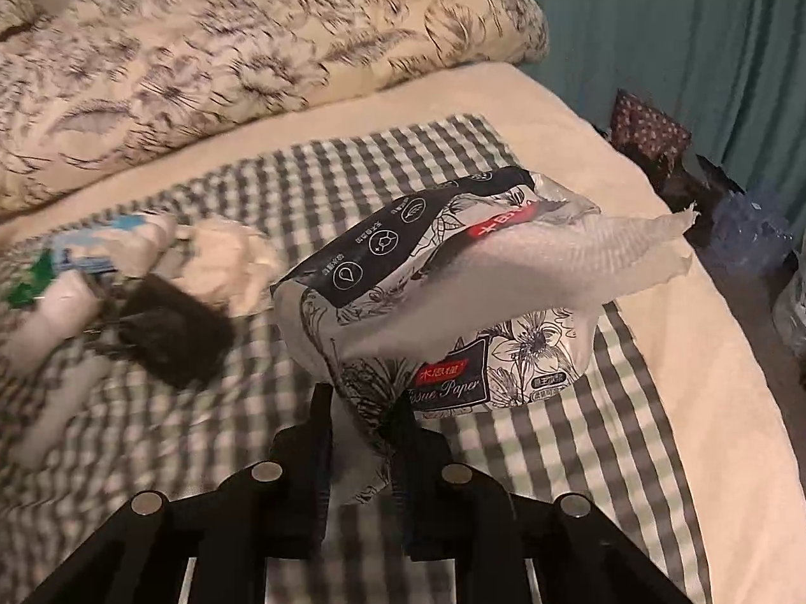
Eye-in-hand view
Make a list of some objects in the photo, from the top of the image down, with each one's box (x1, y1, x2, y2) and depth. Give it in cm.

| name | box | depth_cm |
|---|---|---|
| dark red patterned bag | [610, 89, 691, 192] | 119.5 |
| crumpled white tissue | [170, 216, 285, 317] | 23.3 |
| white bottle | [3, 270, 103, 377] | 23.4 |

